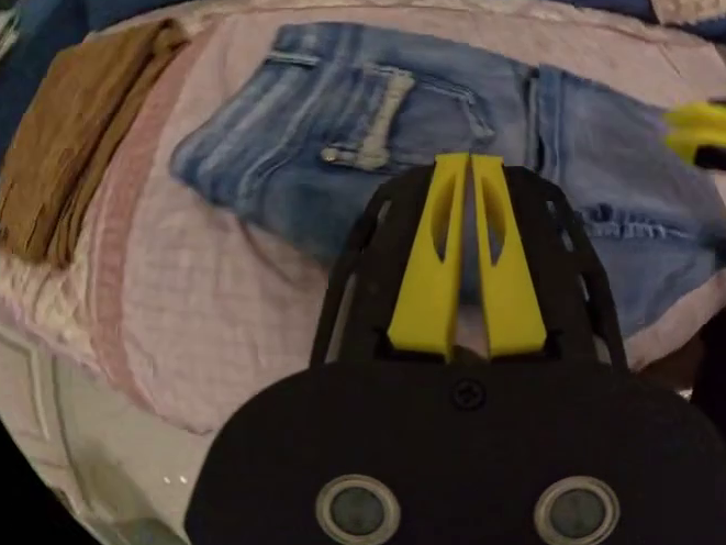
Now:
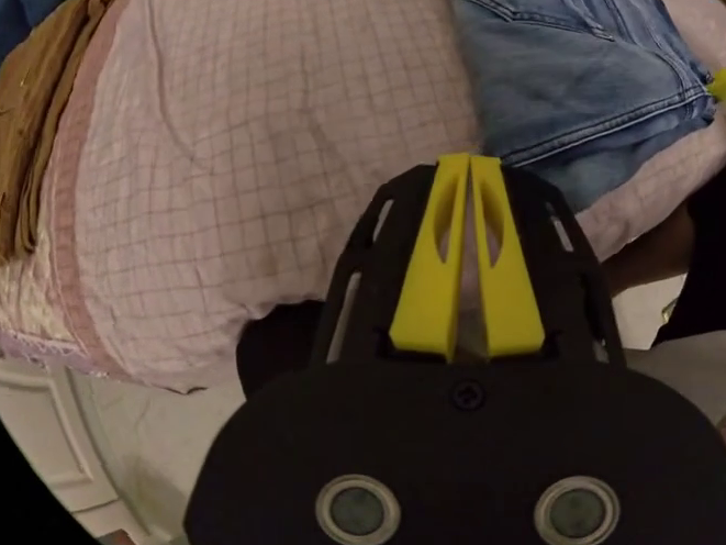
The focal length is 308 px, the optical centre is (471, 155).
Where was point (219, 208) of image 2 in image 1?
[287, 309]
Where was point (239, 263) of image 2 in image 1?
[302, 358]
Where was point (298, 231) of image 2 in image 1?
hidden
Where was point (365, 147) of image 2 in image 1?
hidden
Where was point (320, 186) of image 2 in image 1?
hidden
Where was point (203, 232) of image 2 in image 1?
[271, 326]
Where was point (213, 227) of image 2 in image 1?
[280, 324]
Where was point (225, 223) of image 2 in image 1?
[292, 323]
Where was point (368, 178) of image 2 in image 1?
hidden
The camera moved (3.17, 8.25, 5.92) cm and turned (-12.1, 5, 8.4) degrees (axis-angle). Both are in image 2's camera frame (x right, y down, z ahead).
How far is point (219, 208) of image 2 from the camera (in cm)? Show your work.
In image 1: (287, 309)
Lens distortion: too large to triangulate
Depth ≈ 21.7 cm
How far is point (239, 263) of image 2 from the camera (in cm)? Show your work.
In image 1: (302, 358)
Lens distortion: too large to triangulate
Depth ≈ 20.7 cm
